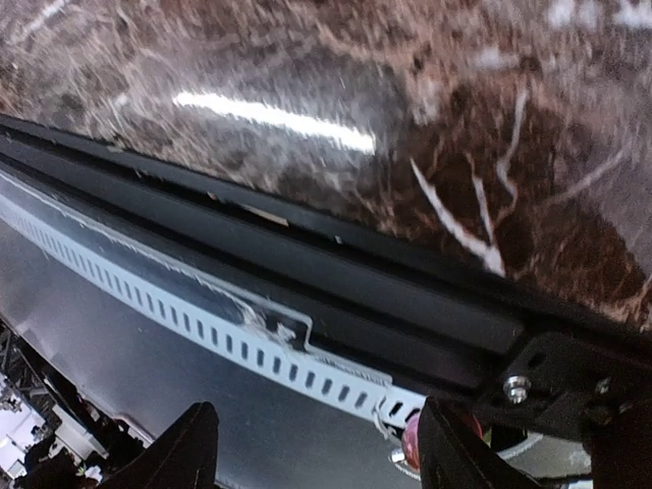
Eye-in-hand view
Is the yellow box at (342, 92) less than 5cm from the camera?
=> I don't see any yellow box in this image.
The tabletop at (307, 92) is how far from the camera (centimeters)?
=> roughly 11.6cm
